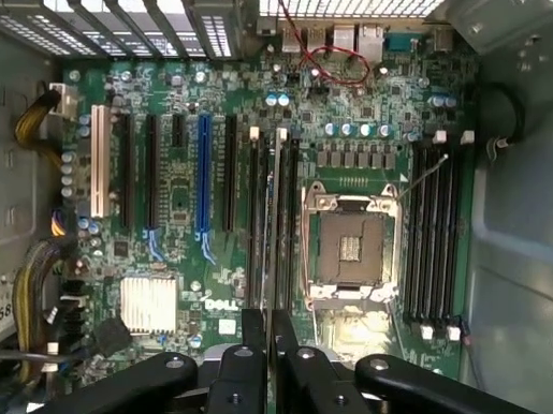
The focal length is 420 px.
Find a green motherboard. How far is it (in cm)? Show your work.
Position in the image: (170, 271)
Opposite edges: (64, 211), (410, 206)
Size in pixels = sqrt((410 - 64)^2 + (211 - 206)^2) = 346 px
True size: about 26.8 cm
Depth = focal length * true size / size in pixels = 420 * 26.8 / 346 = 32.5 cm
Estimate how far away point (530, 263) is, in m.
0.26
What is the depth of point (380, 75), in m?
0.32
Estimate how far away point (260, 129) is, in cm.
32.9
